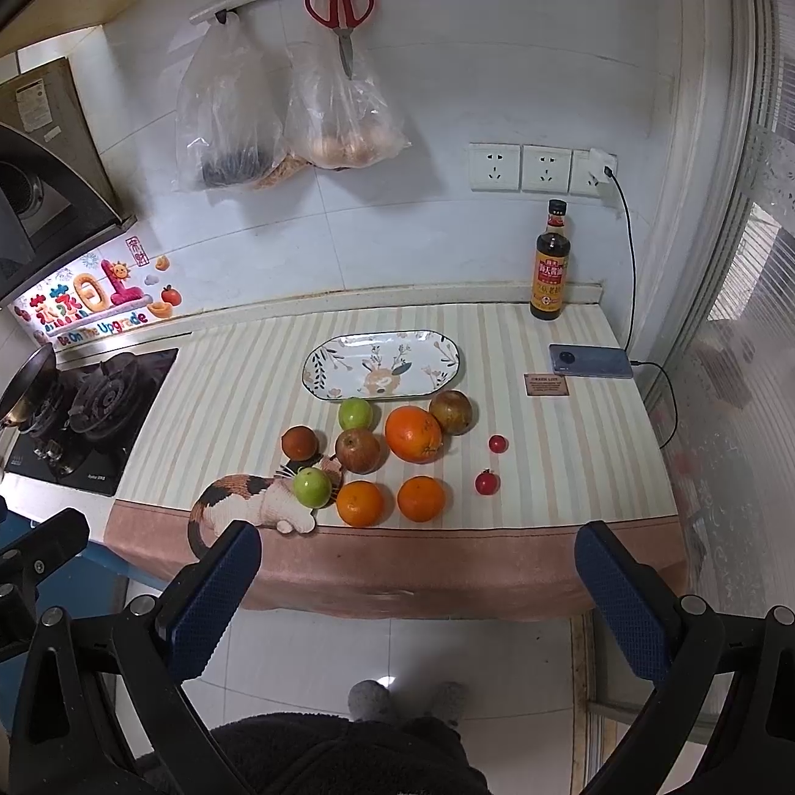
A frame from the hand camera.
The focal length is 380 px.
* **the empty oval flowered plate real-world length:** 291 mm.
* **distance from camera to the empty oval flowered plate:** 677 mm.
